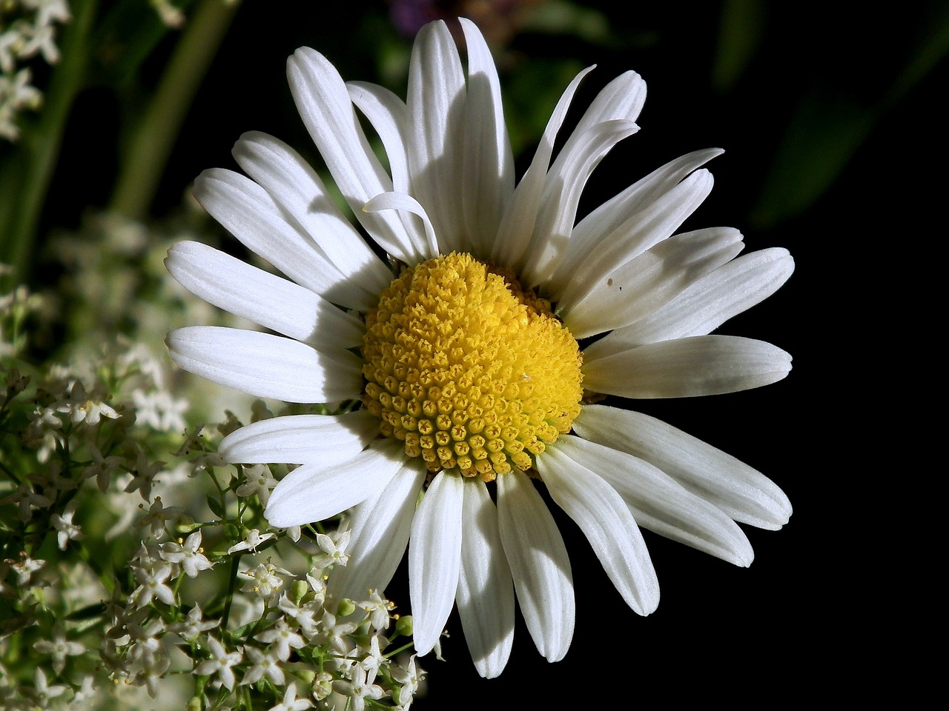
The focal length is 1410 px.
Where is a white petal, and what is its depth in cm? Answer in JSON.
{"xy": [485, 146], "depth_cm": 9.7}
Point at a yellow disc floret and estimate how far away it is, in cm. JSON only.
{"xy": [468, 368], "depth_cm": 9.4}
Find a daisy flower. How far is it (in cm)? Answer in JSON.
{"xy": [480, 342], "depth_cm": 9.4}
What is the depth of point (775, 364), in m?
0.09
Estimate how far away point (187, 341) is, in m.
0.09
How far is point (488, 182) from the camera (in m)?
0.10
